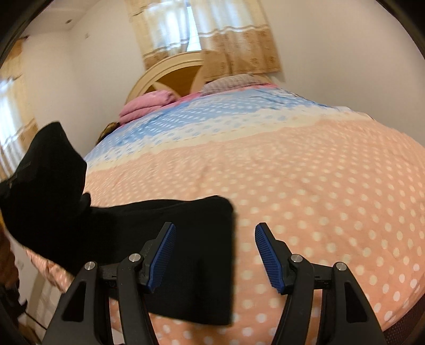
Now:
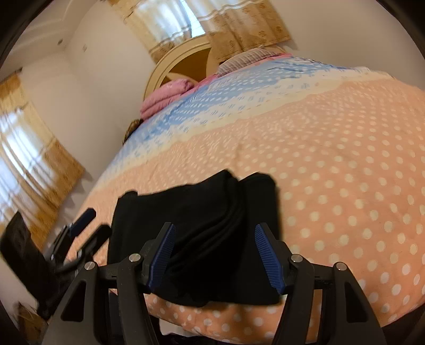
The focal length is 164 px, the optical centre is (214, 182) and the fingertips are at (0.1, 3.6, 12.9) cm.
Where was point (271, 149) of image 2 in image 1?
[236, 175]
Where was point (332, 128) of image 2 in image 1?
[300, 162]
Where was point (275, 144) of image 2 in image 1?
[240, 171]
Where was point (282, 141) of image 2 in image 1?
[248, 169]
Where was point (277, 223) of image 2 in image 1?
[231, 248]
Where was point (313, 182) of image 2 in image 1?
[272, 212]
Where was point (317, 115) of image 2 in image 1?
[288, 148]
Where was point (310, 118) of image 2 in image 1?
[280, 150]
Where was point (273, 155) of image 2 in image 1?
[237, 181]
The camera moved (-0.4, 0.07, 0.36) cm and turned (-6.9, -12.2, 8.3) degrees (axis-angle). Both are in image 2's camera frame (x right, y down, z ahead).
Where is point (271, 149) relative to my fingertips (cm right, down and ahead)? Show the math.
Match in image 1: (236, 175)
Lens distortion: small
Corrected for the turn = (236, 175) rotated by (6.9, 12.2, -8.3) degrees = (271, 148)
Parallax in y = 148 − 149 = -1 px, too small to triangulate
Depth ≈ 22.6 cm
Right of the camera ≈ 8.3 cm
Down from the camera ≈ -4.8 cm
From the fingertips = (right, down, depth) − fingertips = (8.3, -4.8, 22.6) − (0.1, 3.6, 12.9) = (8.2, -8.4, 9.7) cm
Between the fingers? no
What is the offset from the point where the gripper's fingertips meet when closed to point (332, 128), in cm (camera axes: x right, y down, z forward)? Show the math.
Match in image 1: (300, 162)
Lens distortion: too large to triangulate
Depth ≈ 17.5 cm
Right of the camera ≈ 16.5 cm
Down from the camera ≈ -7.6 cm
From the fingertips = (right, down, depth) − fingertips = (16.5, -7.6, 17.5) − (0.1, 3.6, 12.9) = (16.4, -11.2, 4.6) cm
Between the fingers? no
